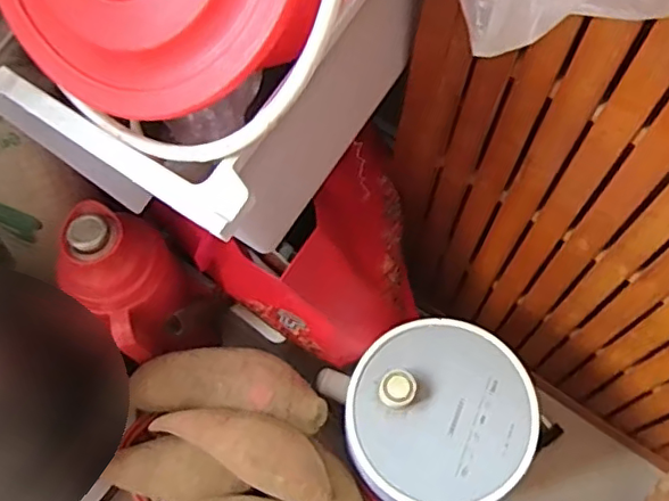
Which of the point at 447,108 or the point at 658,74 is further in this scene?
the point at 447,108

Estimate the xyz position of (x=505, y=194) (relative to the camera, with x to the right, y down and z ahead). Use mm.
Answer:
(174, -57, 656)

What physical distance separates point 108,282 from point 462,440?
1.322 ft

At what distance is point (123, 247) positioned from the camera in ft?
2.217

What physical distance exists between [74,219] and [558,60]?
19.28 inches

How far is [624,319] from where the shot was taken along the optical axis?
2.267ft

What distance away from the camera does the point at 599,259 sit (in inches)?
25.28

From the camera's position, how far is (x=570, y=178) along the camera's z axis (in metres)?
0.581

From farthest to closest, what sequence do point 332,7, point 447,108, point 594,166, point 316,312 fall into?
point 316,312 > point 447,108 > point 594,166 > point 332,7

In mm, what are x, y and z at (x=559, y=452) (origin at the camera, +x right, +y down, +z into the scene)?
(328, 294, 944)

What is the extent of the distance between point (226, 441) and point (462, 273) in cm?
36.1

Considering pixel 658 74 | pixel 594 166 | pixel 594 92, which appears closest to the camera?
pixel 658 74

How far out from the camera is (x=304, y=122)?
48.3cm

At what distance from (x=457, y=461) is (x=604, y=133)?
34.2 cm

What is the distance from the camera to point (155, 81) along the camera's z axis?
394mm

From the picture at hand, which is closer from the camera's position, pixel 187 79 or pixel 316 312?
pixel 187 79

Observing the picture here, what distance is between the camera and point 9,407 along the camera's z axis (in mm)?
647

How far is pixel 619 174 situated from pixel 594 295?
0.624ft

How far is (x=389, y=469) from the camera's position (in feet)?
2.124

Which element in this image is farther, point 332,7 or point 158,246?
point 158,246

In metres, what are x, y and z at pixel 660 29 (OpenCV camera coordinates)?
(0.211, -0.143, 0.418)

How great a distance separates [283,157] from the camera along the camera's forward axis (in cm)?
48.9

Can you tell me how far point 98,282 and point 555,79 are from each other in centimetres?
49.3
